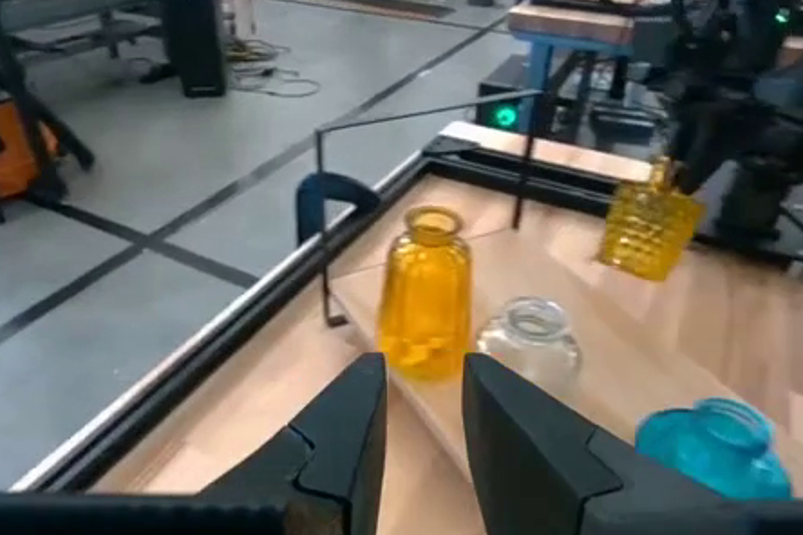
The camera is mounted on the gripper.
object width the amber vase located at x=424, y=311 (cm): 5.5
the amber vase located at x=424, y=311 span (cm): 12.0
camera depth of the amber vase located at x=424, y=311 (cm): 38.1
